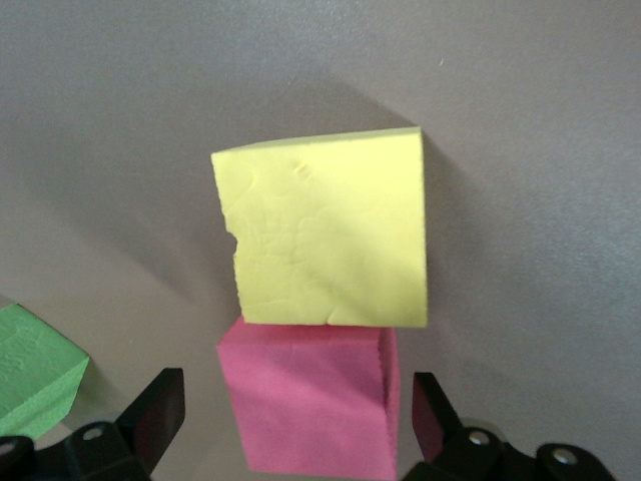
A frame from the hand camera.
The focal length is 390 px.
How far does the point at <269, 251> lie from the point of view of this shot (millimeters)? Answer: 125 millimeters, roughly.
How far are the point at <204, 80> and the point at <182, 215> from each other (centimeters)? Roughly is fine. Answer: ~7 centimeters
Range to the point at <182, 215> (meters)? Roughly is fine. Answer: Depth: 0.20 meters.
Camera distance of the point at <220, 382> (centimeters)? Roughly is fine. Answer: 23 centimeters or so.
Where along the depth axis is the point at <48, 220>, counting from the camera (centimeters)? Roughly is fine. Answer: 22 centimeters, roughly.
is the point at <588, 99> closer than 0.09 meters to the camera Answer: no
